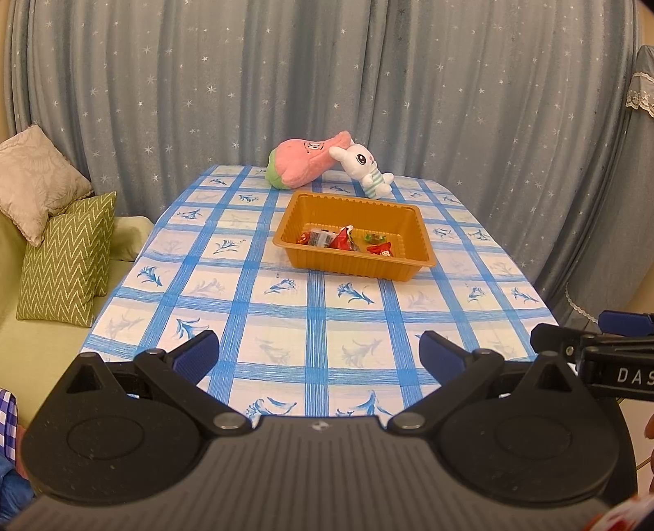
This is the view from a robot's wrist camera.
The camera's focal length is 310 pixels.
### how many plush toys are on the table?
two

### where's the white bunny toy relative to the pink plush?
The white bunny is right next to the pink plush, on its right side.

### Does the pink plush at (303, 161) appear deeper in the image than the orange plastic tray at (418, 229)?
Yes

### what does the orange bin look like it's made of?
plastic

